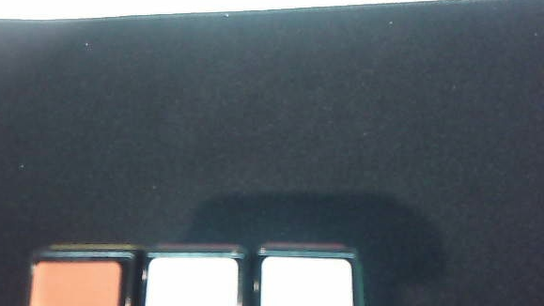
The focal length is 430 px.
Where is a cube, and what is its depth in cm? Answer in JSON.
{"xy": [192, 303], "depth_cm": 8.7}
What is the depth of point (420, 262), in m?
0.135
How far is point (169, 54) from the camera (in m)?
0.187
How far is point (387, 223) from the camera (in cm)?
14.2
